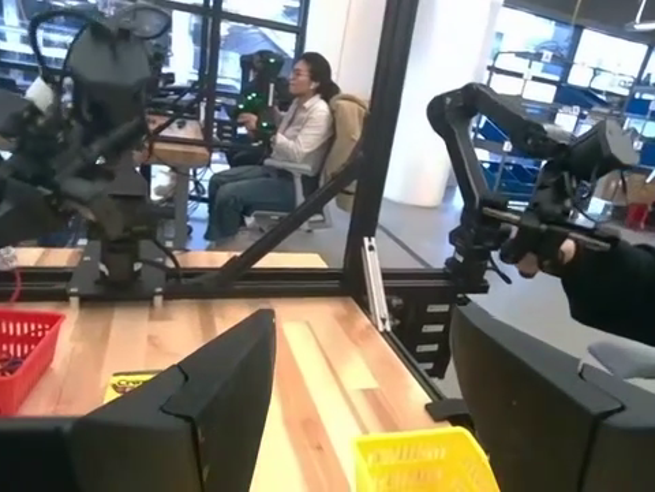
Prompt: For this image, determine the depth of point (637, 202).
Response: 4.94 m from the camera.

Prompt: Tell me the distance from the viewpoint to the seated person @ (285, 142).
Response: Roughly 2.24 m.

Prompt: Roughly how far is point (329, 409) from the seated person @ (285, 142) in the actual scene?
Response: approx 1.90 m

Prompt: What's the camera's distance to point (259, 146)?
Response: It's about 2.55 m away.

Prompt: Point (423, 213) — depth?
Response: It's 4.59 m away.

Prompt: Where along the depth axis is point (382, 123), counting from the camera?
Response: Around 0.65 m.

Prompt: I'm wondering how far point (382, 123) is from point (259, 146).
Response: 1.99 m or so.

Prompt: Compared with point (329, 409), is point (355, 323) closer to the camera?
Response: no

